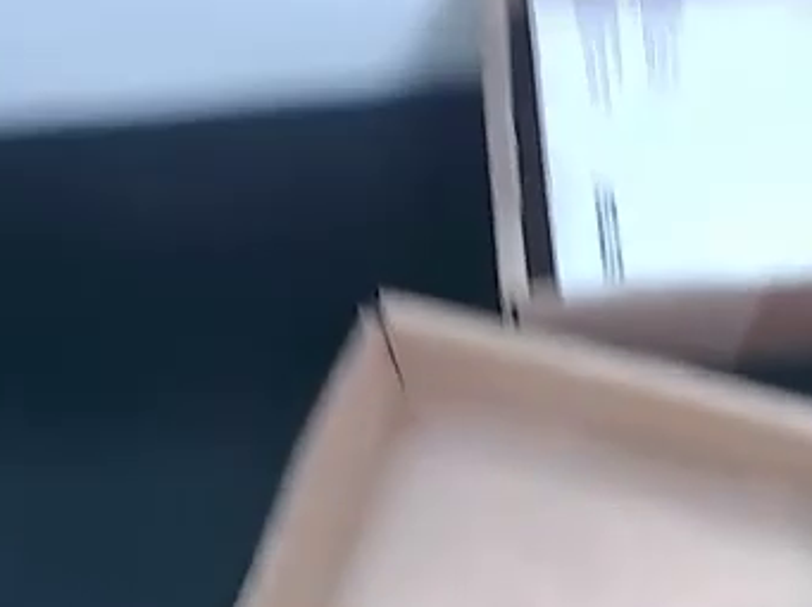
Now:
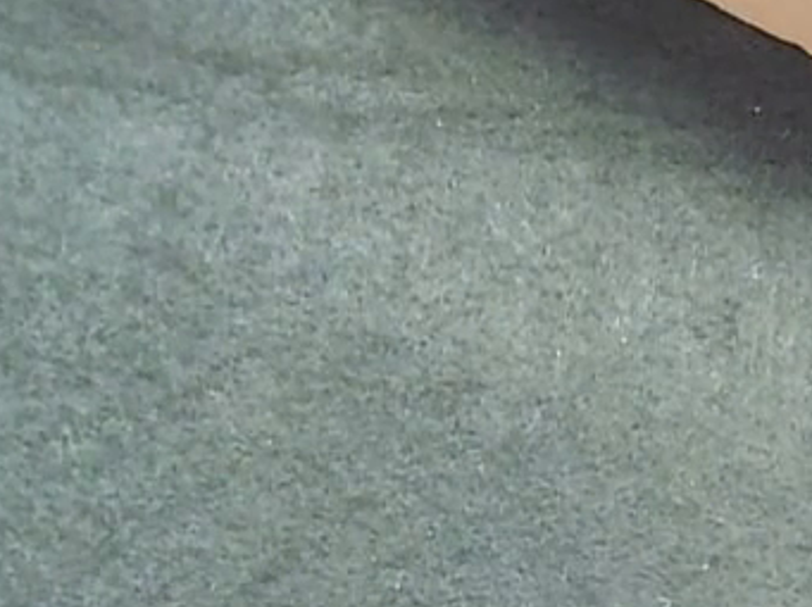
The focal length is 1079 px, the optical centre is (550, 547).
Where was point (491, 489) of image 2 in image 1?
out of view
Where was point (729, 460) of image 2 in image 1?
out of view
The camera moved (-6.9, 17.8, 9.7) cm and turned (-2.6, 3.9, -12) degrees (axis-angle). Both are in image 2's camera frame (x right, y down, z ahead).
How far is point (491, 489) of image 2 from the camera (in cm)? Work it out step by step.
In image 1: out of view, so can't triangulate
Depth ≈ 18.3 cm
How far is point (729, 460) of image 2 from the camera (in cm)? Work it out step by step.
In image 1: out of view, so can't triangulate
Depth ≈ 18.5 cm
